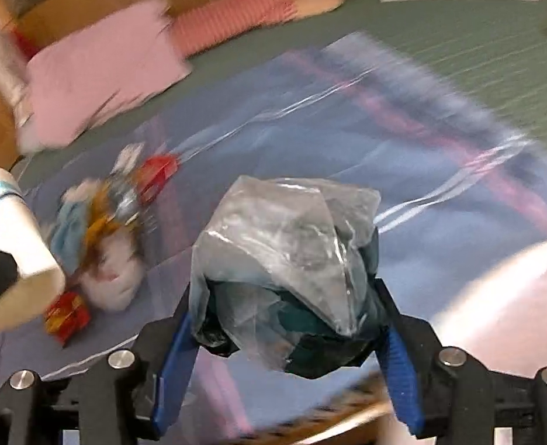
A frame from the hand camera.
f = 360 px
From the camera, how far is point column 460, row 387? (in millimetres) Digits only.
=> 62
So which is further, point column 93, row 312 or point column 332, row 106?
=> point column 332, row 106
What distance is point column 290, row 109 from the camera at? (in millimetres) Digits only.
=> 557
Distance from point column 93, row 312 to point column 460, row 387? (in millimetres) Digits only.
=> 410
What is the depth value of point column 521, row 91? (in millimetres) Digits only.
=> 406
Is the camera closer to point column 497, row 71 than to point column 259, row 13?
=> Yes.
